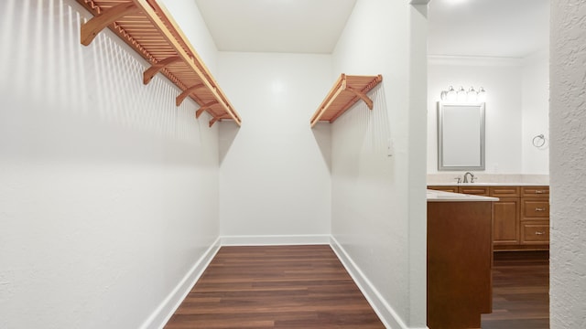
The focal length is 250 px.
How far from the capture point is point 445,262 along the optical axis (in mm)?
1710

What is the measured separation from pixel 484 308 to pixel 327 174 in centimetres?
249

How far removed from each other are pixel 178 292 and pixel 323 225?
7.65 feet

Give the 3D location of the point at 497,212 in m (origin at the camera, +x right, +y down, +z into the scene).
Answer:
(2.78, 0.65, 3.42)

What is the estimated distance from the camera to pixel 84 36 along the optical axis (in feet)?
3.42

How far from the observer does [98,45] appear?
114 cm

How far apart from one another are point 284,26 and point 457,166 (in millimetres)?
3280

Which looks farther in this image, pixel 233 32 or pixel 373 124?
pixel 233 32

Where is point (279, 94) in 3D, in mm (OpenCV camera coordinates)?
(-204, -1077, 3877)

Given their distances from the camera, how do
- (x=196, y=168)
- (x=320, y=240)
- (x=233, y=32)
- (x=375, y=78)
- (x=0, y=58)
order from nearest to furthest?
(x=0, y=58) → (x=375, y=78) → (x=196, y=168) → (x=233, y=32) → (x=320, y=240)

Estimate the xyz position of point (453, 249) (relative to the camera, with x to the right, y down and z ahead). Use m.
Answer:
(1.09, 0.58, 1.71)

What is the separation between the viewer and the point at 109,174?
1.22 meters

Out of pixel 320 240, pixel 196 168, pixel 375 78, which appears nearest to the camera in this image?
pixel 375 78

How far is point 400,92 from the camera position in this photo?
1.65 meters

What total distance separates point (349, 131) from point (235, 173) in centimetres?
185

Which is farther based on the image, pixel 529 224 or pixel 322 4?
pixel 529 224

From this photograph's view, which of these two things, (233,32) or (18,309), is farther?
(233,32)

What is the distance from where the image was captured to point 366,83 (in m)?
2.10

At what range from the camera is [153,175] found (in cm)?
166

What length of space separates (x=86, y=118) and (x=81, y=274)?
0.65m

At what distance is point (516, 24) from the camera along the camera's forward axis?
300 cm

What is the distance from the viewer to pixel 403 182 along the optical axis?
62.9 inches

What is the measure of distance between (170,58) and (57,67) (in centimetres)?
65
